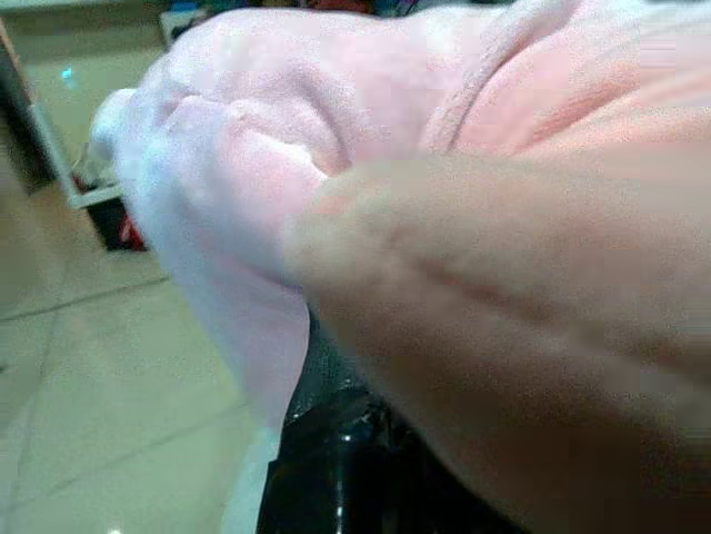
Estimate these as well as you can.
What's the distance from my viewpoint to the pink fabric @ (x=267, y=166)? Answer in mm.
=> The depth is 90 millimeters.
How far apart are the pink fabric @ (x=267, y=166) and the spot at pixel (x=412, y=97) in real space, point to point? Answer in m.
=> Around 0.033 meters, point to point.
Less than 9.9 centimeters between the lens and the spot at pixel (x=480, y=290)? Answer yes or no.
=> Yes
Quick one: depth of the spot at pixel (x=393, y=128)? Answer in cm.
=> That's 9.0 centimeters.
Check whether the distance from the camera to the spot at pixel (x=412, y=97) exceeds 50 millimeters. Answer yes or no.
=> Yes
